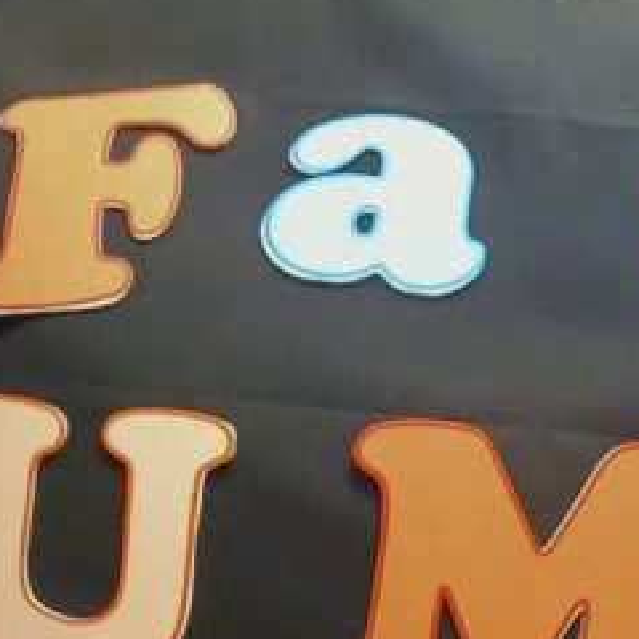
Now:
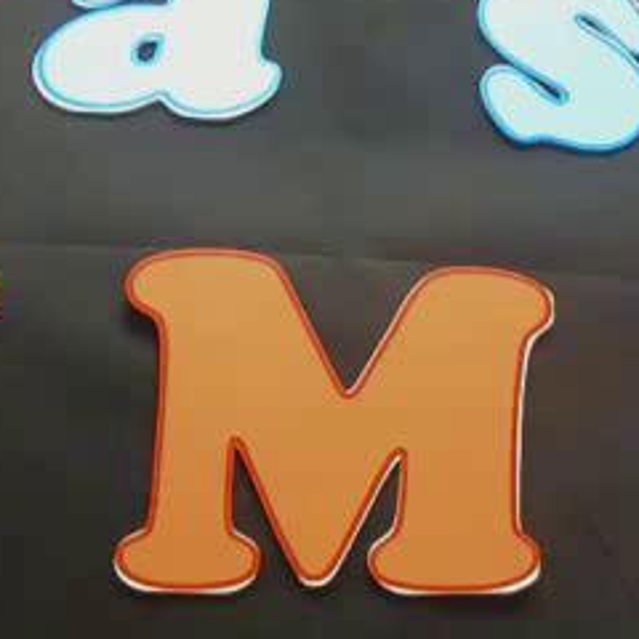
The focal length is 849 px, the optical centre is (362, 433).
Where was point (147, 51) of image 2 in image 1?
[365, 223]
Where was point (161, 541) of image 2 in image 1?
out of view
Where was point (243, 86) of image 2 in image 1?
[452, 264]
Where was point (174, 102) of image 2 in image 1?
[391, 276]
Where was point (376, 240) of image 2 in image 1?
[569, 413]
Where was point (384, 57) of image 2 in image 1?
[575, 238]
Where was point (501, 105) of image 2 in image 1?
out of view
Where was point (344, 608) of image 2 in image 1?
out of view
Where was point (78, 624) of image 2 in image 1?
out of view
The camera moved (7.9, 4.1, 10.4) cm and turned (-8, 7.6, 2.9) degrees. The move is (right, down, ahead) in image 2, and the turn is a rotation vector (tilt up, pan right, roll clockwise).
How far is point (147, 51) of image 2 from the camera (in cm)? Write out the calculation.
Match in image 1: (365, 223)
Lens distortion: too large to triangulate
Estimated depth ≈ 71.2 cm
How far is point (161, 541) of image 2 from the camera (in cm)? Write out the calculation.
Match in image 1: out of view, so can't triangulate
Estimated depth ≈ 66.9 cm
